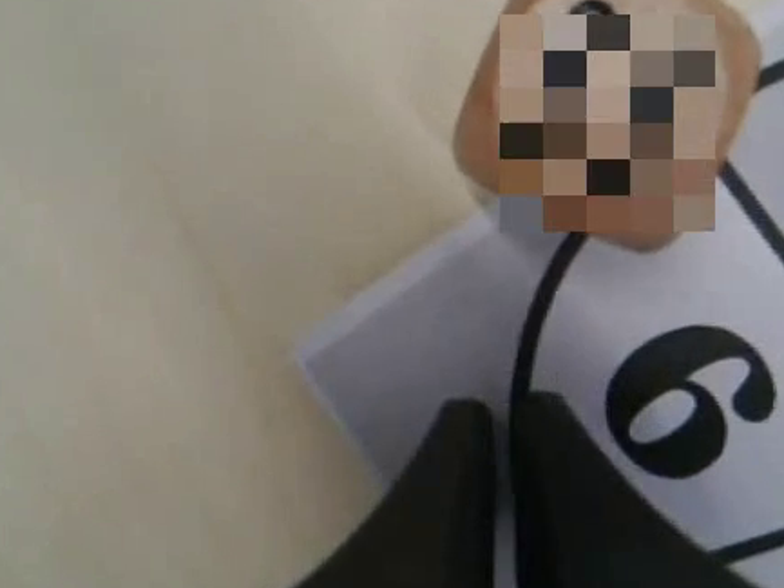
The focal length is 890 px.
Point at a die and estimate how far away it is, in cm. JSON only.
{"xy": [611, 87], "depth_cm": 9.7}
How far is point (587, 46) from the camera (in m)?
0.097
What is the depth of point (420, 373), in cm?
13.1
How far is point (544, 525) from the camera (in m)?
0.086
